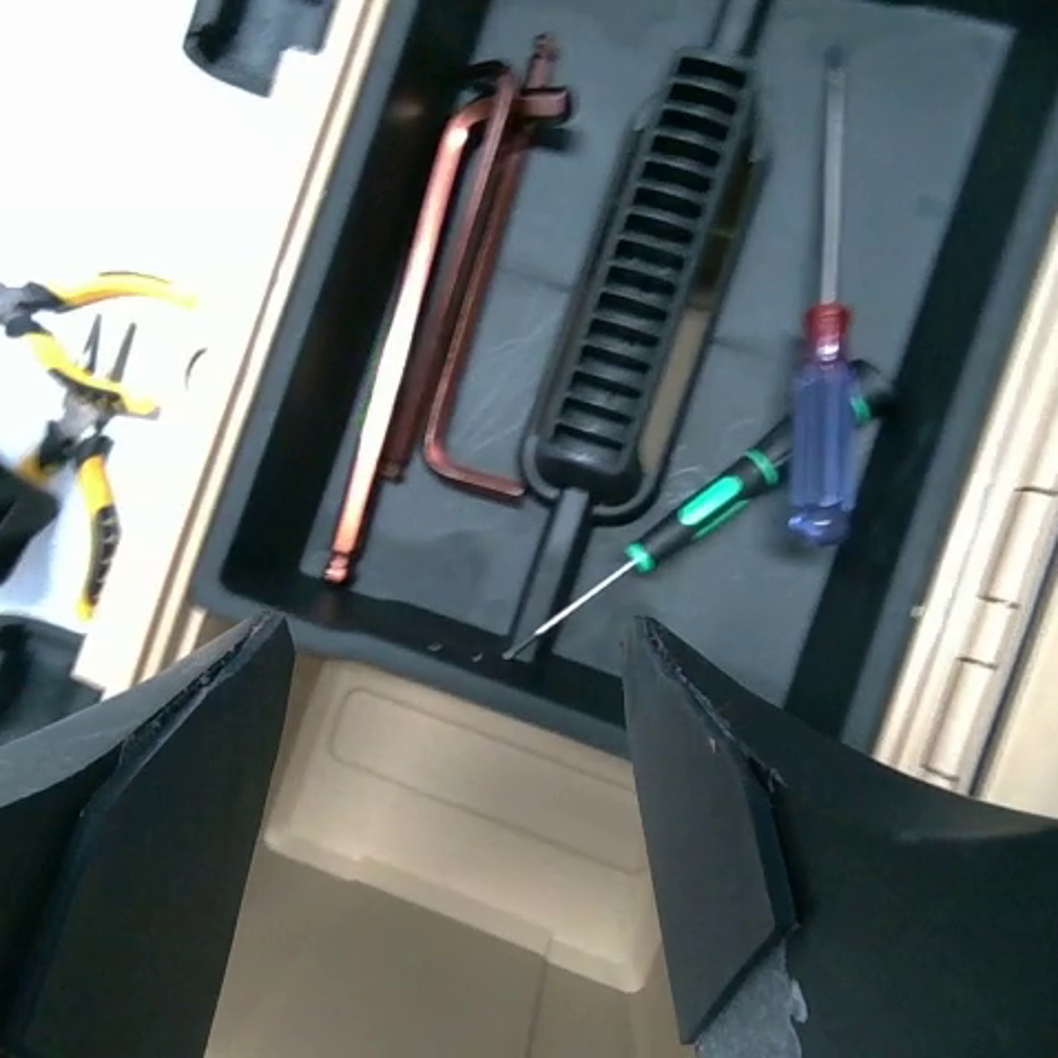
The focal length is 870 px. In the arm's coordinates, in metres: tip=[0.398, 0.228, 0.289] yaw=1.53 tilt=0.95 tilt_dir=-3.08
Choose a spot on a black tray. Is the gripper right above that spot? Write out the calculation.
Black tray: pixel (970, 85)
Where the gripper would land: (533, 616)
Error right in the image ≈ 0.142 m
Error up in the image ≈ 0.174 m
Image right, in the arm's axes = (cos(yaw), sin(yaw)) = (cos(1.53), sin(1.53)) = (0.041, 0.999)
Image up, in the arm's axes = (-sin(yaw), cos(yaw)) = (-0.999, 0.041)
Move = error right × image right + error up × image up = 0.142 × (0.041, 0.999) + 0.174 × (-0.999, 0.041) = (-0.168, 0.149) m
Goal = tip + move = (0.398, 0.228) + (-0.168, 0.149) = (0.230, 0.377) m
Length of the move = √((-0.168)² + 0.149²) = 0.225 m
Lined up (within 0.02 m)? 0.225 ≥ 0.02, so no
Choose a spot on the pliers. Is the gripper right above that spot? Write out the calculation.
Pliers: pixel (12, 306)
Where the gripper would land: (533, 616)
Error right in the image ≈ -0.290 m
Error up in the image ≈ 0.156 m
Image right, in the arm's axes = (cos(yaw), sin(yaw)) = (cos(1.53), sin(1.53)) = (0.041, 0.999)
Image up, in the arm's axes = (-sin(yaw), cos(yaw)) = (-0.999, 0.041)
Move = error right × image right + error up × image up = -0.290 × (0.041, 0.999) + 0.156 × (-0.999, 0.041) = (-0.168, -0.283) m
Goal = tip + move = (0.398, 0.228) + (-0.168, -0.283) = (0.230, -0.055) m
Length of the move = √((-0.168)² + (-0.283)²) = 0.329 m
Lined up (within 0.02 m)? 0.329 ≥ 0.02, so no
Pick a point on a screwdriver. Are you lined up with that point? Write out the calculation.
Screwdriver: pixel (824, 432)
Where the gripper would land: (533, 616)
Error right in the image ≈ 0.088 m
Error up in the image ≈ 0.056 m
Image right, in the arm's axes = (cos(yaw), sin(yaw)) = (cos(1.53), sin(1.53)) = (0.041, 0.999)
Image up, in the arm's axes = (-sin(yaw), cos(yaw)) = (-0.999, 0.041)
Move = error right × image right + error up × image up = 0.088 × (0.041, 0.999) + 0.056 × (-0.999, 0.041) = (-0.052, 0.090) m
Goal = tip + move = (0.398, 0.228) + (-0.052, 0.090) = (0.346, 0.318) m
Length of the move = √((-0.052)² + 0.090²) = 0.104 m
Lined up (within 0.02 m)? 0.104 ≥ 0.02, so no
